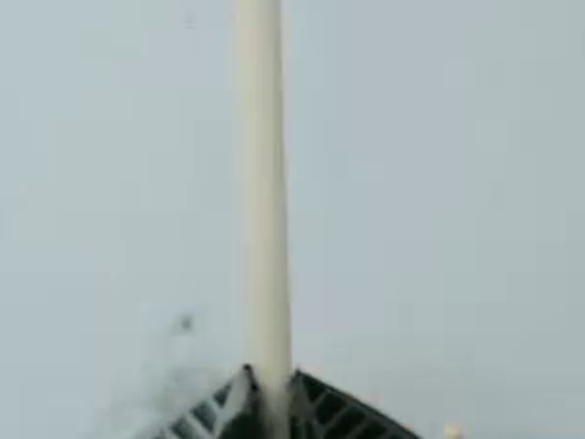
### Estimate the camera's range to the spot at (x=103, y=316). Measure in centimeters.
38.3 centimeters

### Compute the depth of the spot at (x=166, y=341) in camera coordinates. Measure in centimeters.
38.8 centimeters

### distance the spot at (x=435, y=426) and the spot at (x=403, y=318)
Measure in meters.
0.060 meters

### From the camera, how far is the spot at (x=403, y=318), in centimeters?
39.3 centimeters

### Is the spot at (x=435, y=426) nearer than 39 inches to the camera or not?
yes

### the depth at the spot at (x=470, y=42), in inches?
14.2 inches

